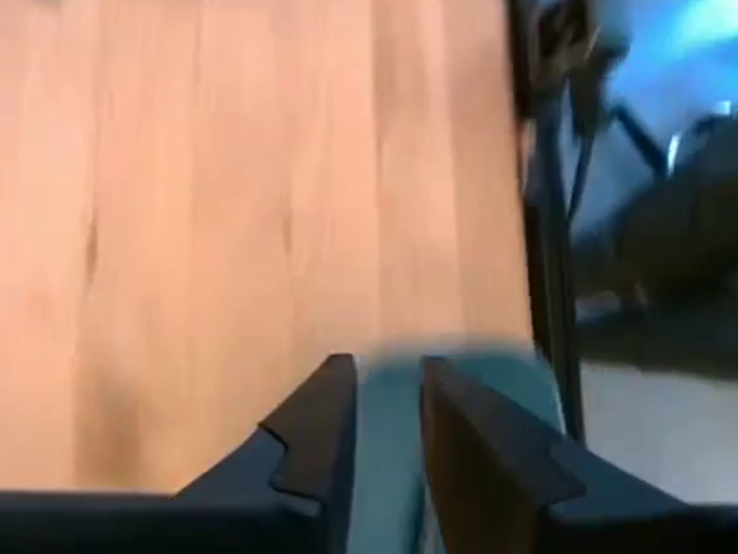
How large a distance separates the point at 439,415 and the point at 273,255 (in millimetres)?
203

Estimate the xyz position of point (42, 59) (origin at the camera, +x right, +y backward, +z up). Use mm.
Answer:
(-144, -249, 96)

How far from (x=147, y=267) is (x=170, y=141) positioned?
2.40 inches

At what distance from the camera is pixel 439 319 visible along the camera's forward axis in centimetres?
31.3

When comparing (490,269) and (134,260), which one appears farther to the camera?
(490,269)

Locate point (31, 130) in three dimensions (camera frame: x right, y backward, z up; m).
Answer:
(-0.145, -0.241, 0.063)

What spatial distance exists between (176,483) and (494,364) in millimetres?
143

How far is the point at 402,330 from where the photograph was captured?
0.302m

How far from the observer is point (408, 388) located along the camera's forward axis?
0.288 meters

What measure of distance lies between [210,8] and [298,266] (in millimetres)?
136

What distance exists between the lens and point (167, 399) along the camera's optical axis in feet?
0.806

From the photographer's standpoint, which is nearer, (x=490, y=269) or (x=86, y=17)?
(x=86, y=17)

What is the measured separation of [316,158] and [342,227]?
0.038m

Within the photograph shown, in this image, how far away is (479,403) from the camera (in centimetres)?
8.5

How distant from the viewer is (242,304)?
0.268 metres

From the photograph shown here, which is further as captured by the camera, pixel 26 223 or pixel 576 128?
pixel 576 128

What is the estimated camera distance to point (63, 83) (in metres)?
0.251

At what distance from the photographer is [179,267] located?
0.848 ft

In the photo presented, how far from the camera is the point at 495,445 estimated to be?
71 mm

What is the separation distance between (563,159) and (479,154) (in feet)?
0.175

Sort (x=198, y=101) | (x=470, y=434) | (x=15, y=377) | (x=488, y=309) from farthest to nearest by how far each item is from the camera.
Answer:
(x=488, y=309) → (x=198, y=101) → (x=15, y=377) → (x=470, y=434)

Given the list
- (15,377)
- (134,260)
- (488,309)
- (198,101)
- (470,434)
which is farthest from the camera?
(488,309)

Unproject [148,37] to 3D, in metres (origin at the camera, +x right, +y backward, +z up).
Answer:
(-0.104, -0.272, 0.114)
